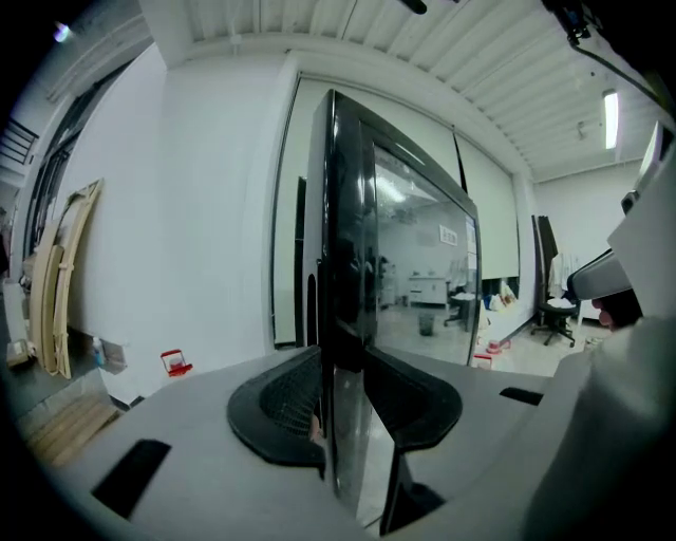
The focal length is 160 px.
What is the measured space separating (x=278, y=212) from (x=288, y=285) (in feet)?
1.424

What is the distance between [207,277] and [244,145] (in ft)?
2.364

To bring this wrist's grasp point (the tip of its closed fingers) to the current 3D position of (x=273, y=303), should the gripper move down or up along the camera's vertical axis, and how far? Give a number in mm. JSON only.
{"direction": "down", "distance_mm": 147}

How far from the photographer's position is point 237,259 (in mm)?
675

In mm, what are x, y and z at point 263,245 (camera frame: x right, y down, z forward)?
(-380, -116, 736)

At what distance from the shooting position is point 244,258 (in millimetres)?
685

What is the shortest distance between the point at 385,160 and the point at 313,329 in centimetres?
15.0

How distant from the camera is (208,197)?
62.0 cm

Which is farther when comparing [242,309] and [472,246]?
[242,309]

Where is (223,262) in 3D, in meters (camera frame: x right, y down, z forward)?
(-0.555, -0.031, 0.656)

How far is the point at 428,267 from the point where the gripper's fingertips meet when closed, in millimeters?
103

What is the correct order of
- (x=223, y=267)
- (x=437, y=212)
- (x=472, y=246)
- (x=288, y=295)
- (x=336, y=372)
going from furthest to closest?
1. (x=288, y=295)
2. (x=223, y=267)
3. (x=472, y=246)
4. (x=437, y=212)
5. (x=336, y=372)

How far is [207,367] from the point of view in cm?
61.6

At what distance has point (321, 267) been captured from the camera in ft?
0.331

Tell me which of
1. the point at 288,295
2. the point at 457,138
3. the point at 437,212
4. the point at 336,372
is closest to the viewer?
the point at 336,372

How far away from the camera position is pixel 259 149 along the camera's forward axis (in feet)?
2.229

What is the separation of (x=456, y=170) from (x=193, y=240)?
2.305 metres

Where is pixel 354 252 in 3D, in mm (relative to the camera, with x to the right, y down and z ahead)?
(9, -12, 106)

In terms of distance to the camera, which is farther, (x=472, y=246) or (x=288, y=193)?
(x=288, y=193)

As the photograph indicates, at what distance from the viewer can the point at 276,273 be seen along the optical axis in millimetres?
870

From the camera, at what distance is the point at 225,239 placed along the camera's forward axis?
0.656m

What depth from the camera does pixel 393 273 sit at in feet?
0.419

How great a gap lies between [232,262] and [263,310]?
0.275m

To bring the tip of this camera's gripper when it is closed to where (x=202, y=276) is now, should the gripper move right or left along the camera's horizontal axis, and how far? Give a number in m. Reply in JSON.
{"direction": "left", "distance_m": 0.670}

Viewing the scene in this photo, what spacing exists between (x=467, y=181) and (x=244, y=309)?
2.350 metres

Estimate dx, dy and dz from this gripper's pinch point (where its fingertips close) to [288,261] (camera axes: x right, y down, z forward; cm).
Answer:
(-30.6, -9.7, 78.2)

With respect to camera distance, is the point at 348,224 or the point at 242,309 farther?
the point at 242,309
